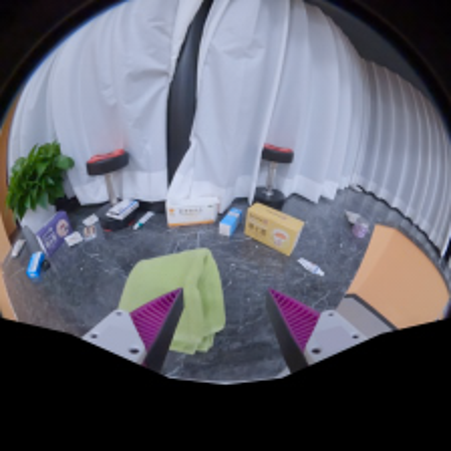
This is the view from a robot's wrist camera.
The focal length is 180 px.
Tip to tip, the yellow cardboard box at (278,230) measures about 17.1 cm.
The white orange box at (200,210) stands 7.6 cm high.
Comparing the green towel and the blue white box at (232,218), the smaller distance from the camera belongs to the green towel.
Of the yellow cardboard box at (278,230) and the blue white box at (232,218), the blue white box is less tall.
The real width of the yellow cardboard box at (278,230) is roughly 10.5 cm.
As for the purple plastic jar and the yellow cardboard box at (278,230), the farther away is the purple plastic jar.
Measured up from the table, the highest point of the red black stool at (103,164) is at 26.0 cm.
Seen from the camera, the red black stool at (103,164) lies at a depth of 41.9 cm.
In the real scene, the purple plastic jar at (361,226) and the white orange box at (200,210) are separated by 67.8 cm, point to point.
